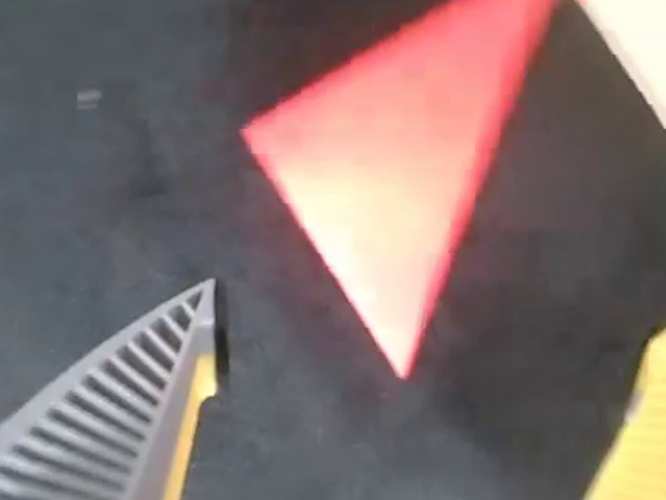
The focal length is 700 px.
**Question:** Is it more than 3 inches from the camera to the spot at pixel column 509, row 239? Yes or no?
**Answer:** yes

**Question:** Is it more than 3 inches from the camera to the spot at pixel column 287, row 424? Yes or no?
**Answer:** yes

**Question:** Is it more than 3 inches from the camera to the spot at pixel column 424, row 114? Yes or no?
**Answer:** yes

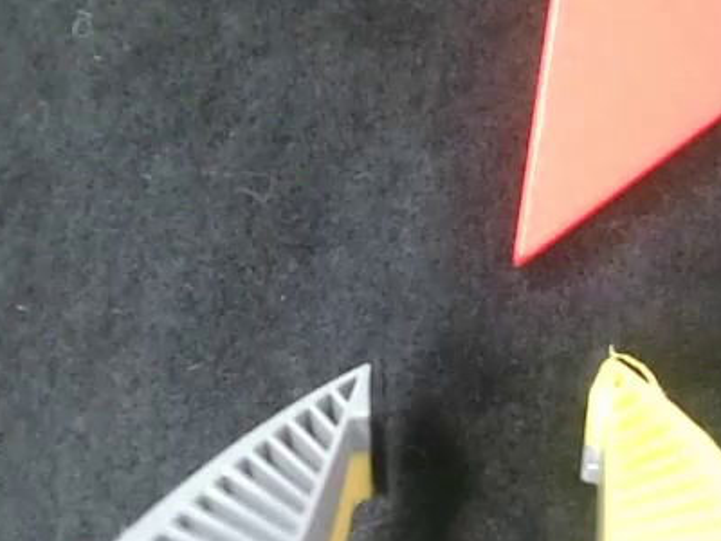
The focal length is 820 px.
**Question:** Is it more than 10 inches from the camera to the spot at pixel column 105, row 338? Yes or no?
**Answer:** no

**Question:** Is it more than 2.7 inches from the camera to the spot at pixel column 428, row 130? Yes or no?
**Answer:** yes

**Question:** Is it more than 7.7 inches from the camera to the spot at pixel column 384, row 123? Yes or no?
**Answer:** no

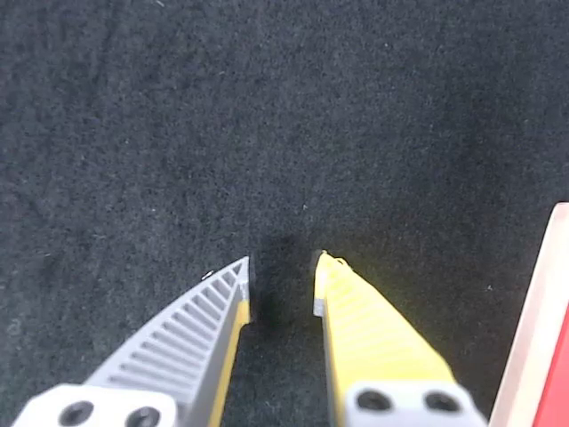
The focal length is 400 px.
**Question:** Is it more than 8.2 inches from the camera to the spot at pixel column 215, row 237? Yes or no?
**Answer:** no

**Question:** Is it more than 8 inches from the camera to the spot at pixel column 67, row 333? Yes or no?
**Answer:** no

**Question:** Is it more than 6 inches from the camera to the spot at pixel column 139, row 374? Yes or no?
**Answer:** no

